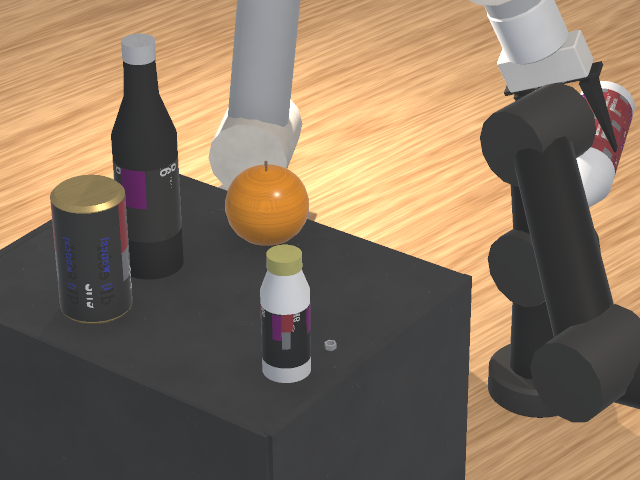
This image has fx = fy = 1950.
The can at pixel [91, 248] and the bottle at pixel [147, 165] are 0.1 m apart.
Between the bottle at pixel [147, 165] and the spot at [514, 327], the one that comes first in depth is the bottle at pixel [147, 165].
The can at pixel [91, 248] sits 1.7 m from the camera.
Between the spot at [316, 474] and the spot at [309, 86], the lens is nearest to the spot at [316, 474].
